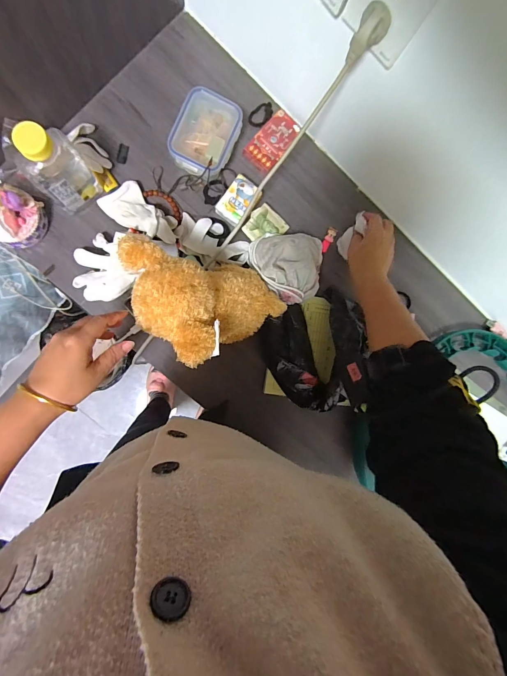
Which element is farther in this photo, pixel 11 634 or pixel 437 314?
pixel 437 314

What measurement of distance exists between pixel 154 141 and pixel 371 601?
66.5 cm

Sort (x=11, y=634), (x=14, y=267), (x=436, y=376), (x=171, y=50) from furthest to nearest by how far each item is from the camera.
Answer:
(x=14, y=267)
(x=171, y=50)
(x=436, y=376)
(x=11, y=634)

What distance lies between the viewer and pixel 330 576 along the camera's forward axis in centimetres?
17.5

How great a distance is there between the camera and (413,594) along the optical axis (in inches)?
6.65

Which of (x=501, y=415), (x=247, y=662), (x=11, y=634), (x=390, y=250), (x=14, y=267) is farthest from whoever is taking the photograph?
(x=14, y=267)

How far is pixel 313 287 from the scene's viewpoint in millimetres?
538

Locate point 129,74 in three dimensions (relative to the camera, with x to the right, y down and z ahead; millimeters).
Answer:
(-218, -463, 559)

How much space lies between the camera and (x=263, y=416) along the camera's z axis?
1.980ft

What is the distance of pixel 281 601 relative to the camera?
0.511ft

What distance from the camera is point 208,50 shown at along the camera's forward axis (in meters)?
0.58

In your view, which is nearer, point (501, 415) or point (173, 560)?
point (173, 560)

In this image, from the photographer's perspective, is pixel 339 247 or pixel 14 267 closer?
pixel 339 247

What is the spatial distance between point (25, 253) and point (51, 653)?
558mm

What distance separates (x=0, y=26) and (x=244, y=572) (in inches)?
23.38

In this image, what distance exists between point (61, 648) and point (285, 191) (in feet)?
2.10

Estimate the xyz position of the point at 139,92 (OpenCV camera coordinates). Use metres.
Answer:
(-0.199, -0.431, 0.558)

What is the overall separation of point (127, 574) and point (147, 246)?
0.34m

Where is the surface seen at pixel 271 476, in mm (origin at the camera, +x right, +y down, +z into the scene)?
(14, 105, 241)

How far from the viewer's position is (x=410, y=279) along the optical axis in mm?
640

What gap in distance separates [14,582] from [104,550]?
0.05 m

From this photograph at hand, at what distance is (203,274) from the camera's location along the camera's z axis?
16.11 inches

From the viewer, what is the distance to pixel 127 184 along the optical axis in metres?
0.54
